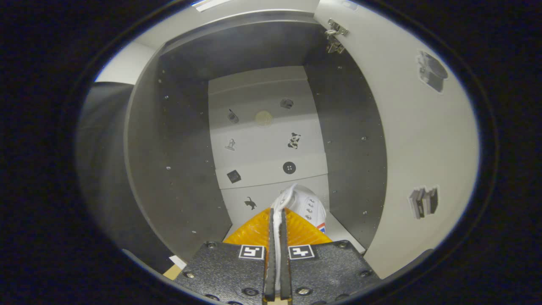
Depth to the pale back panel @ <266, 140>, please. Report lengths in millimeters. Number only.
377
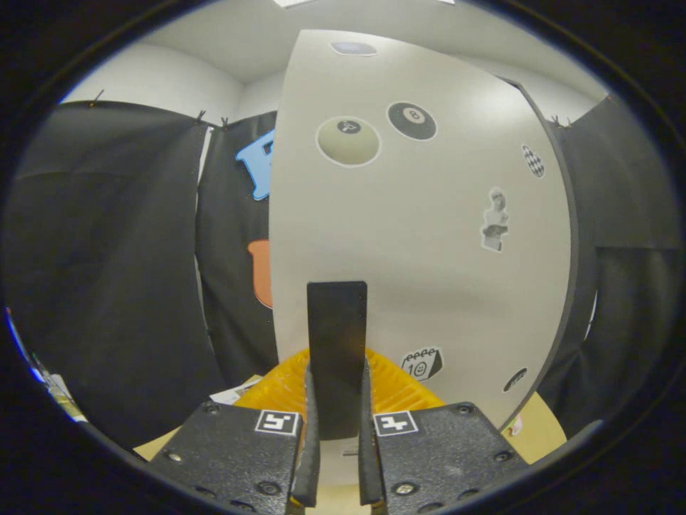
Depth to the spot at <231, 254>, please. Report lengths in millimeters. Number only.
935
